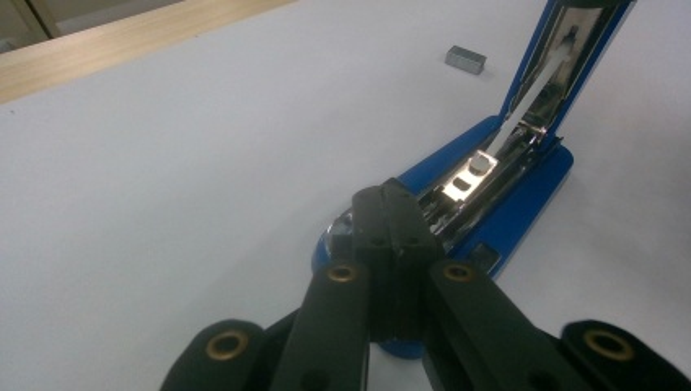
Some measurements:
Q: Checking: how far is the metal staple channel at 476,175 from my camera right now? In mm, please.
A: Roughly 135 millimetres
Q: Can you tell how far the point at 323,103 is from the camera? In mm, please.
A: Roughly 203 millimetres
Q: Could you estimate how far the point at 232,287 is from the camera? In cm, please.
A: Roughly 13.1 centimetres
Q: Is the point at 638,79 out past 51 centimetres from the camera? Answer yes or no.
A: No
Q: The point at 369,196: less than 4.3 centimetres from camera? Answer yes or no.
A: No
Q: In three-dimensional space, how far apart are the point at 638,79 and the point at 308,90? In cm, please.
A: Roughly 22.8 centimetres
